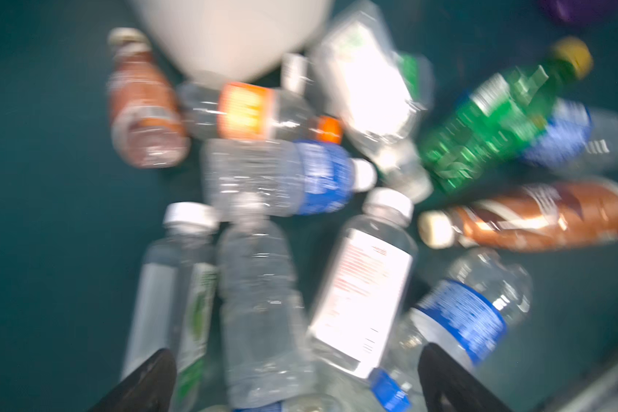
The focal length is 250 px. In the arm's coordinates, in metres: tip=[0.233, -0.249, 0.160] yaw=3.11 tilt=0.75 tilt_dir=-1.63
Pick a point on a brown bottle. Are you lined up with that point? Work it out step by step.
Brown bottle: pixel (568, 213)
Where the gripper would land if lowered straight down: (287, 318)
Error right in the picture ≈ 0.246 m
Error up in the picture ≈ 0.078 m
Picture right, in the arm's axes = (cos(yaw), sin(yaw)) = (cos(3.11), sin(3.11)) = (-1.000, 0.032)
Picture up, in the arm's axes = (-sin(yaw), cos(yaw)) = (-0.032, -1.000)
Move = error right · picture right + error up · picture up = 0.246 · (-1.000, 0.032) + 0.078 · (-0.032, -1.000) = (-0.248, -0.070) m
Goal = tip + move = (0.233, -0.249) + (-0.248, -0.070) = (-0.015, -0.319) m
Length of the move = √((-0.248)² + (-0.070)²) = 0.258 m
Lined up (within 0.02 m)? 0.258 ≥ 0.02, so no
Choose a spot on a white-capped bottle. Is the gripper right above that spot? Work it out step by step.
White-capped bottle: pixel (179, 273)
Where the gripper would land if lowered straight down: (287, 318)
Error right in the picture ≈ -0.081 m
Error up in the picture ≈ 0.031 m
Picture right, in the arm's axes = (cos(yaw), sin(yaw)) = (cos(3.11), sin(3.11)) = (-1.000, 0.032)
Picture up, in the arm's axes = (-sin(yaw), cos(yaw)) = (-0.032, -1.000)
Move = error right · picture right + error up · picture up = -0.081 · (-1.000, 0.032) + 0.031 · (-0.032, -1.000) = (0.080, -0.034) m
Goal = tip + move = (0.233, -0.249) + (0.080, -0.034) = (0.313, -0.283) m
Length of the move = √(0.080² + (-0.034)²) = 0.087 m
Lined up (within 0.02 m)? 0.087 ≥ 0.02, so no
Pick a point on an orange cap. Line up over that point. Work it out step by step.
Orange cap: pixel (328, 134)
Where the gripper would land if lowered straight down: (287, 318)
Error right in the picture ≈ 0.039 m
Error up in the picture ≈ 0.150 m
Picture right, in the arm's axes = (cos(yaw), sin(yaw)) = (cos(3.11), sin(3.11)) = (-1.000, 0.032)
Picture up, in the arm's axes = (-sin(yaw), cos(yaw)) = (-0.032, -1.000)
Move = error right · picture right + error up · picture up = 0.039 · (-1.000, 0.032) + 0.150 · (-0.032, -1.000) = (-0.044, -0.149) m
Goal = tip + move = (0.233, -0.249) + (-0.044, -0.149) = (0.189, -0.398) m
Length of the move = √((-0.044)² + (-0.149)²) = 0.155 m
Lined up already (within 0.02 m)? 0.155 ≥ 0.02, so no
